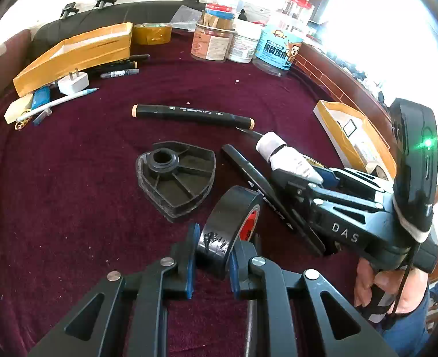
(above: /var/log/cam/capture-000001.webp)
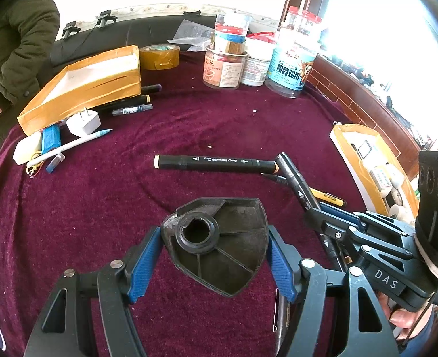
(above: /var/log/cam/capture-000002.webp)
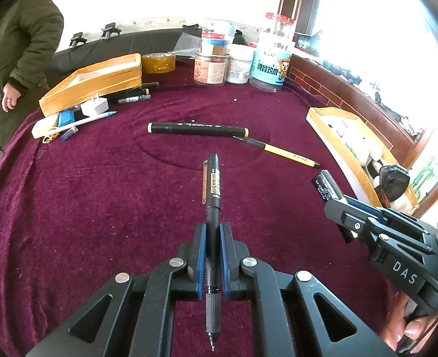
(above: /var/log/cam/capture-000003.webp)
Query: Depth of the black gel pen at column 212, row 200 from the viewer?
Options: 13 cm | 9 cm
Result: 13 cm
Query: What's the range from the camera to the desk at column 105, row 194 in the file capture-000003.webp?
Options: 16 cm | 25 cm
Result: 16 cm
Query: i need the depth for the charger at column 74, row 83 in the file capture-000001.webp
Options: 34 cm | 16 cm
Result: 16 cm
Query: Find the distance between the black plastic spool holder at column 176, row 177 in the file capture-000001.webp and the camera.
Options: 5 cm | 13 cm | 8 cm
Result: 13 cm
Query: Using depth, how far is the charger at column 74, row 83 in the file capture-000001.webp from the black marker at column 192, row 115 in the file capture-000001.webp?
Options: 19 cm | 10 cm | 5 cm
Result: 19 cm
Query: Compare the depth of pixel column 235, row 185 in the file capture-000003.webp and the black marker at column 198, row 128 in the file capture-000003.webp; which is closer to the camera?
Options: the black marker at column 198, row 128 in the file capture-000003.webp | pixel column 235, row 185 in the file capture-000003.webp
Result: pixel column 235, row 185 in the file capture-000003.webp
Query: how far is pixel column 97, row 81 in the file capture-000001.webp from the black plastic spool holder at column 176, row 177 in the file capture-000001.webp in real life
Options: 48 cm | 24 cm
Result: 24 cm
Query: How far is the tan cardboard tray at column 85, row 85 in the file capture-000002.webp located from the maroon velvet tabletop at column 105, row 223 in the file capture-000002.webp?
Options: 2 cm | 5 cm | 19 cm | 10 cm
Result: 19 cm
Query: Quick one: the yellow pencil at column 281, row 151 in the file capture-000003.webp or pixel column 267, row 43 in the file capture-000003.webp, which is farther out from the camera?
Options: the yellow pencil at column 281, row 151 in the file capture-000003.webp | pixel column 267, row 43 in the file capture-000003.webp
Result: pixel column 267, row 43 in the file capture-000003.webp
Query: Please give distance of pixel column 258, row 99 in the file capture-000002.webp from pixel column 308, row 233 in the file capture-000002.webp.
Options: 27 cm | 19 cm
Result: 27 cm
